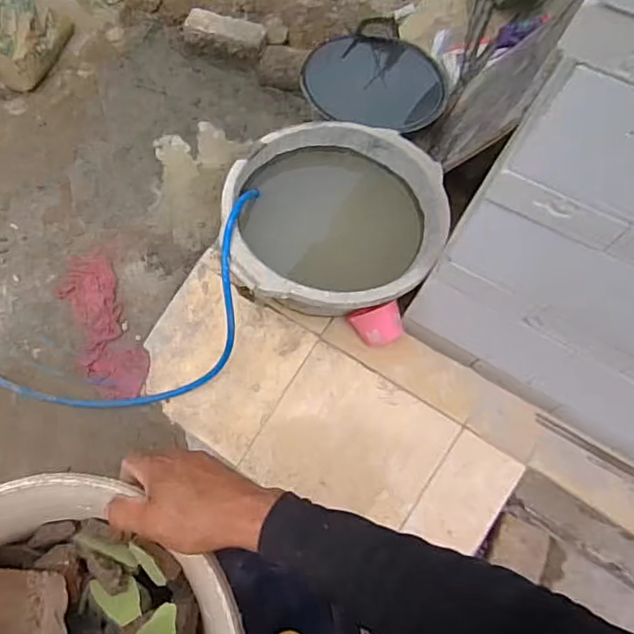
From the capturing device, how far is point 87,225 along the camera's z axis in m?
1.665

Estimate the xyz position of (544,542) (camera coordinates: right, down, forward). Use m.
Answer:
(0.511, 0.527, 1.442)

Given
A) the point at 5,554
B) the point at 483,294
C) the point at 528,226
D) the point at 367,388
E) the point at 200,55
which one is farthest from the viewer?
the point at 200,55

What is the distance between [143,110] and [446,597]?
1997 millimetres

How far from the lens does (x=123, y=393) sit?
1.411m

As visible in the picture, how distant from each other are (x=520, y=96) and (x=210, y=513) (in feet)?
4.044

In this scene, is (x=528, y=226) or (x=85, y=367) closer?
(x=528, y=226)

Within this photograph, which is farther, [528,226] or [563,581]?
[563,581]

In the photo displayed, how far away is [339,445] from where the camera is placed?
1.399 metres

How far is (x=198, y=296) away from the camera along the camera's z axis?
144.7 centimetres

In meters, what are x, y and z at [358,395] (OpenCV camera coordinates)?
(0.085, 0.193, 1.415)

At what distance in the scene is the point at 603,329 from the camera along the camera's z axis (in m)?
1.155

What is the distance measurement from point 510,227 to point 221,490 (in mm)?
765

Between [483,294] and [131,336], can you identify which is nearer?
[483,294]

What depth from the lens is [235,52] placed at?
1.985 m

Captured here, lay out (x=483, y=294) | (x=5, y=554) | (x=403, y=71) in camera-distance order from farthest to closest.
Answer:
(x=403, y=71) > (x=483, y=294) > (x=5, y=554)

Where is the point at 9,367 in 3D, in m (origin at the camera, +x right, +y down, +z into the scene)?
(-0.865, 0.140, 1.394)

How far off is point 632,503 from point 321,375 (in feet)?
2.435

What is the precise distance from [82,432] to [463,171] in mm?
1295

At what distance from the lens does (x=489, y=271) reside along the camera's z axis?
44.58 inches

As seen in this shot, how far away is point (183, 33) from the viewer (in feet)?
6.606

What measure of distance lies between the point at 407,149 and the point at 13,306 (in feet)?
3.902

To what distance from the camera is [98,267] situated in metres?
1.576
